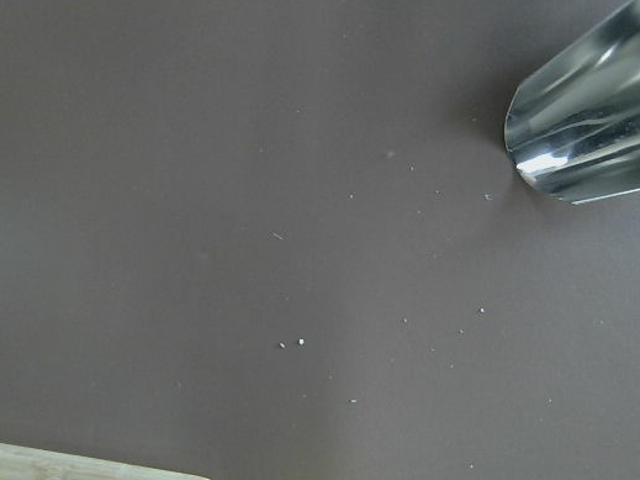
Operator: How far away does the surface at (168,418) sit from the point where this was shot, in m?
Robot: 0.333 m.
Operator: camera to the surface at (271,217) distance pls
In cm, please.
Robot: It's about 32.5 cm away.
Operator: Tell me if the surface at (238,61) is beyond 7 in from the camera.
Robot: yes
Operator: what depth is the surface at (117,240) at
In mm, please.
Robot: Its depth is about 333 mm.
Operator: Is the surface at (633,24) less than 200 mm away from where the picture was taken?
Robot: no
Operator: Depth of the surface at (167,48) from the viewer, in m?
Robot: The depth is 0.328 m.
